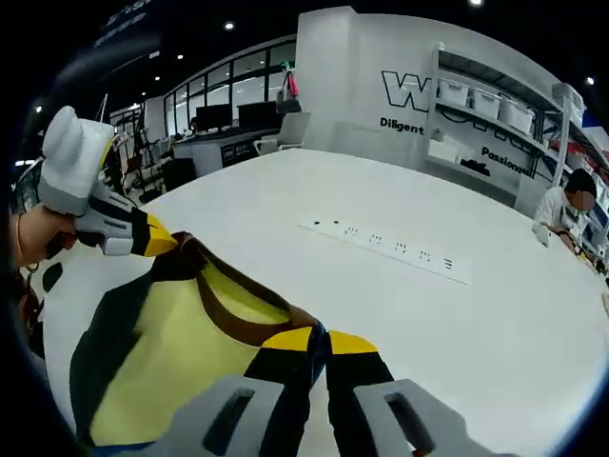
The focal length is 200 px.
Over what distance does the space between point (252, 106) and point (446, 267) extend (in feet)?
11.96

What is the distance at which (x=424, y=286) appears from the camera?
228 millimetres

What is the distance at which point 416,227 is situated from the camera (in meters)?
0.35

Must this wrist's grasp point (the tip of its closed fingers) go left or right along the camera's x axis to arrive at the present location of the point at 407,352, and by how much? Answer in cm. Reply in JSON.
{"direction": "right", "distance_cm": 7.7}

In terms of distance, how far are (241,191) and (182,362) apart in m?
0.40

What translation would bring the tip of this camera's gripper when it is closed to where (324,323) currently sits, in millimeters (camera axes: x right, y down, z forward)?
(-4, 29, 60)

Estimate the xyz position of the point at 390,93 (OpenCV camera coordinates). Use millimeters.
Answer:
(873, -1702, 1792)

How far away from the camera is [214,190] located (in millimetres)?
463

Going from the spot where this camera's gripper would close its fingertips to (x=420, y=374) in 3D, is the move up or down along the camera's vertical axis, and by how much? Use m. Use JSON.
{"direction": "down", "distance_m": 0.070}

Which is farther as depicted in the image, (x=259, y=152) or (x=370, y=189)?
(x=259, y=152)

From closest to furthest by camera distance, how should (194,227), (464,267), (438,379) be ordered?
1. (438,379)
2. (464,267)
3. (194,227)

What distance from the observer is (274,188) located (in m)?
0.47

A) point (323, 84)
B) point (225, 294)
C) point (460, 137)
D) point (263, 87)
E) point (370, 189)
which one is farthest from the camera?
point (263, 87)

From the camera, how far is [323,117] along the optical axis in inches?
84.06

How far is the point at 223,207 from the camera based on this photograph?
1.273 ft

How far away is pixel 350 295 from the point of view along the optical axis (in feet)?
0.71

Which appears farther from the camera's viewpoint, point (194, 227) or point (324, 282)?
point (194, 227)

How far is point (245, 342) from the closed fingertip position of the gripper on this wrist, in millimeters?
85

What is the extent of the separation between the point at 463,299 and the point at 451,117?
7.930ft

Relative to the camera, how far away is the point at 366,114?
6.720ft

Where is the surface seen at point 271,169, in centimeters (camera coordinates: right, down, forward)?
(-14.2, -21.8, 60.2)

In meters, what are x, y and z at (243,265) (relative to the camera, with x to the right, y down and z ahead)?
(-0.096, 0.035, 0.251)

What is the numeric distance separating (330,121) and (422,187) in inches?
80.12

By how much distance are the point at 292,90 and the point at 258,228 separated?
2.40 metres

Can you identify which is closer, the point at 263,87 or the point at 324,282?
the point at 324,282

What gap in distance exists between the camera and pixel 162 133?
402.4cm

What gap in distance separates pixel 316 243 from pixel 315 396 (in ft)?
0.69
